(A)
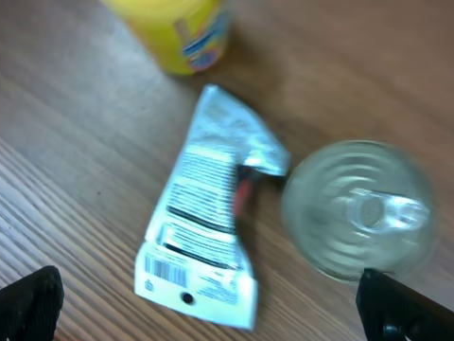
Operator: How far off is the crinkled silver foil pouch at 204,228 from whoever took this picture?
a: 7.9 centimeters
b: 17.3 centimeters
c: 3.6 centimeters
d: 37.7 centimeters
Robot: b
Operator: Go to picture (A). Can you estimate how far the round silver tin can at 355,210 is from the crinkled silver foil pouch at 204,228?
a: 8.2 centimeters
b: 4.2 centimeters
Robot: a
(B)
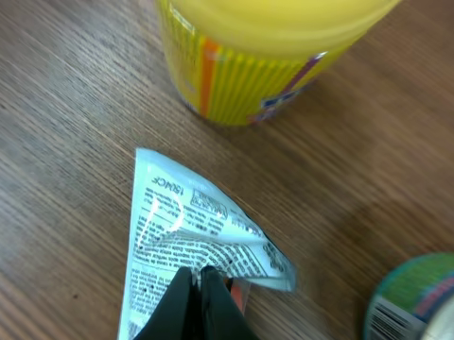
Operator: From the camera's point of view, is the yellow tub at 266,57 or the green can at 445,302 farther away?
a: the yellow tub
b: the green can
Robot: b
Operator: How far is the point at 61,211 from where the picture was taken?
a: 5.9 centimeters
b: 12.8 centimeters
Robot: b
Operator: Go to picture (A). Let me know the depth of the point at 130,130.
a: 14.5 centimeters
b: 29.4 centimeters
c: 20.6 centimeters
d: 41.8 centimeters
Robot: c
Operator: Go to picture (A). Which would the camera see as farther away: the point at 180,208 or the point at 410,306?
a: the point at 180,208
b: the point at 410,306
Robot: a
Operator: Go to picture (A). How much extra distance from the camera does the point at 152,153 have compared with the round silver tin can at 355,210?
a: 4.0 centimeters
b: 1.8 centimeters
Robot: a
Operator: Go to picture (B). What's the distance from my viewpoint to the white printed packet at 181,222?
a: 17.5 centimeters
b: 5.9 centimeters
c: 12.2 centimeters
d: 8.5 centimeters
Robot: c
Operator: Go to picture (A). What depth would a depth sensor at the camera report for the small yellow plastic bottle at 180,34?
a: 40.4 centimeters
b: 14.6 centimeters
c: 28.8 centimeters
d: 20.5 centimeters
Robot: b
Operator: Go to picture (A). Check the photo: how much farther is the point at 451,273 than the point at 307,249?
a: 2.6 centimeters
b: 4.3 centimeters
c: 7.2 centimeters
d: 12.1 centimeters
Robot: a
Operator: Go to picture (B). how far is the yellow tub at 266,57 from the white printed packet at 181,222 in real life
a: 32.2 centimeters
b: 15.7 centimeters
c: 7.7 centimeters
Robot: c
